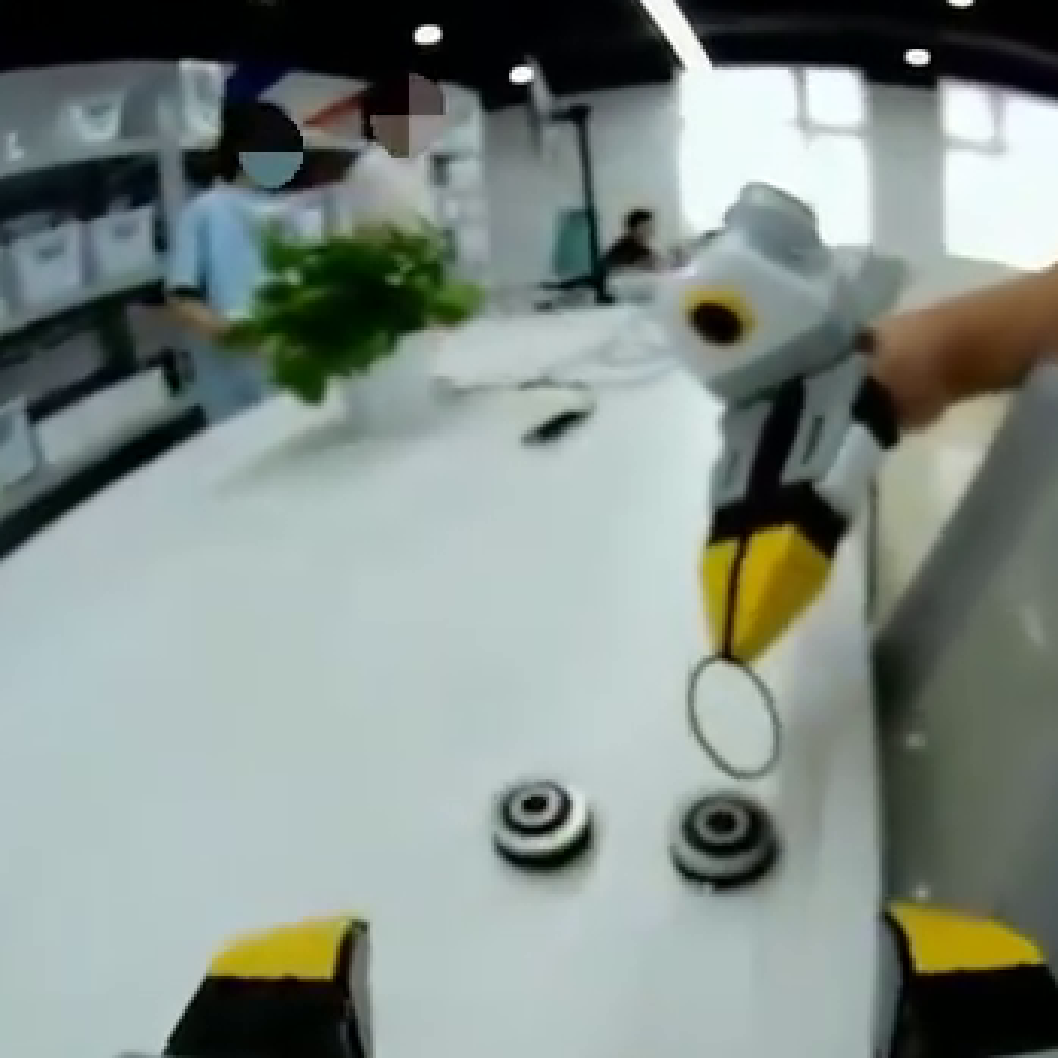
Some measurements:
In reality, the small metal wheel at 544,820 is 0.041 m wide.
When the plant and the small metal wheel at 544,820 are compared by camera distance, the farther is the plant.
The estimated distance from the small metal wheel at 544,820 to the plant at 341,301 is 0.729 m.
